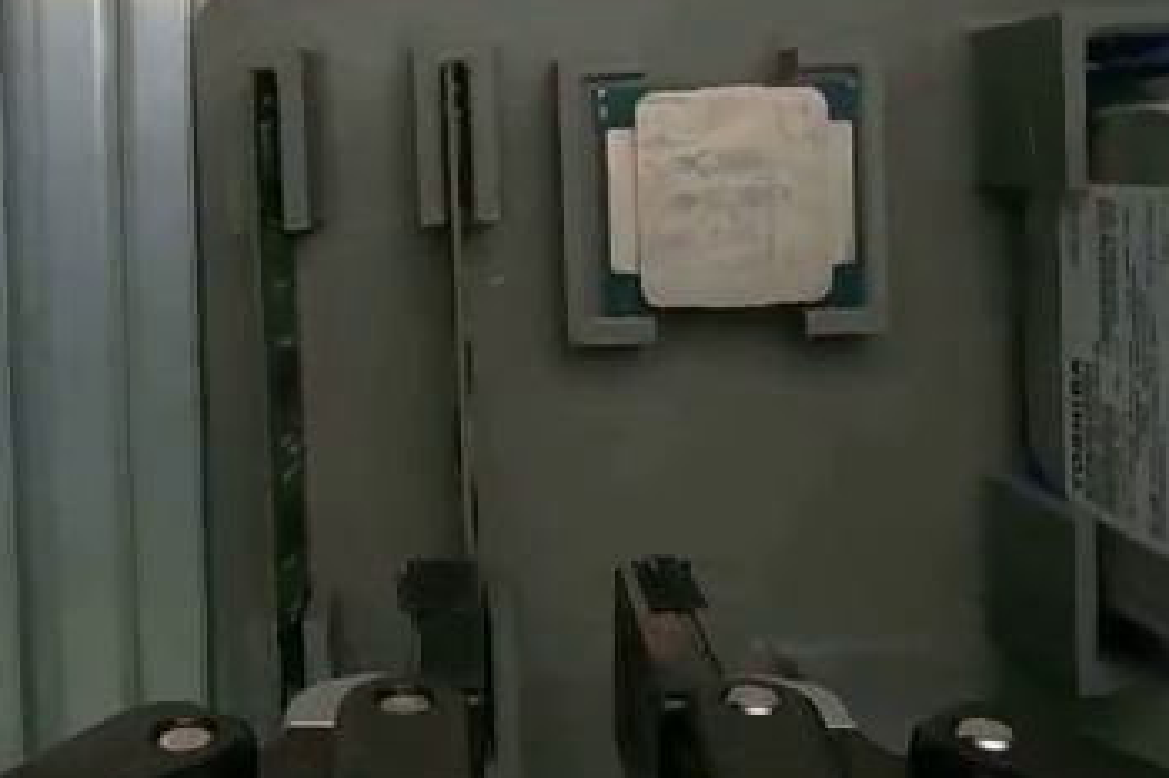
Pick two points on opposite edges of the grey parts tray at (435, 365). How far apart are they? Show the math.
Actual size ~ 17.0 cm
Opposite edges: (207, 460), (1021, 435)
Apparent size = sqrt((1021 - 207)**2 + (460 - 435)**2) = 814 px
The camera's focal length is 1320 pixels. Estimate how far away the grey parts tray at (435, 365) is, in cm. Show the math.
Distance = focal length * actual size / apparent size = 1320 * 17.0 / 814 = 27.6 cm
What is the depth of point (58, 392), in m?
0.274
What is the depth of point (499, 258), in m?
0.269
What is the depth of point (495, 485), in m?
0.270
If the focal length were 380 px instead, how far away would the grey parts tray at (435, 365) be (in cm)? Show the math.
Distance = focal length * actual size / apparent size = 380 * 17.0 / 814 = 7.9 cm
